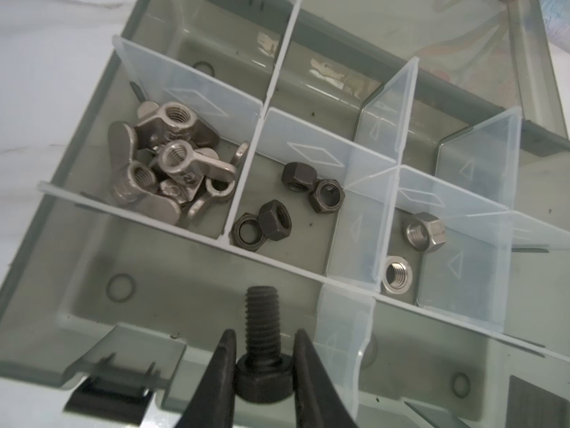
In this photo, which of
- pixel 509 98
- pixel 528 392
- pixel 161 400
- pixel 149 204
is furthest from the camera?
pixel 509 98

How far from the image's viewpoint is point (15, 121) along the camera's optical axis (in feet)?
0.425

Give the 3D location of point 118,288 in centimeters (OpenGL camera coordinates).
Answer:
(-9.7, -4.0, -13.3)

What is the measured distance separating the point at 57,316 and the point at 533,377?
0.292 meters

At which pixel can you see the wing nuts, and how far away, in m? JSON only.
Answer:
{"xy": [168, 163], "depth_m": 0.121}

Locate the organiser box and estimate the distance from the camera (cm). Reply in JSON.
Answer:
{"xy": [12, 296], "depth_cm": 8.6}

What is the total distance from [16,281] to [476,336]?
0.279m

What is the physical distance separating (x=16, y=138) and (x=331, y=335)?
0.213 metres

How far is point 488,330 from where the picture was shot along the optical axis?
12.8 cm

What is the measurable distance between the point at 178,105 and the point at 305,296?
134mm

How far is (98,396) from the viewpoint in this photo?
3.29 inches

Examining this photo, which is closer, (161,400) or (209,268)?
(161,400)

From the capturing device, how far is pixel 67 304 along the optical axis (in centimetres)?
12.4

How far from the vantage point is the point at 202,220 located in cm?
14.9

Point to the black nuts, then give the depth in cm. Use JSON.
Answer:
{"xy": [300, 176], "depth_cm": 14.9}

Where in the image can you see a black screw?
[261,307]

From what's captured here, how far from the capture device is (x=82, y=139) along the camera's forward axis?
9.9 cm

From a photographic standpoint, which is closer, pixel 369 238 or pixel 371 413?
pixel 369 238

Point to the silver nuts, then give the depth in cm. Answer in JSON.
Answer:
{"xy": [433, 234], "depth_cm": 16.7}

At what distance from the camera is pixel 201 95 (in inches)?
4.68

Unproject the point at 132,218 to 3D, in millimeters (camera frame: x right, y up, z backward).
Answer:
(-60, -2, -89)

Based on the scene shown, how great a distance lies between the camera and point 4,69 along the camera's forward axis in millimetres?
131
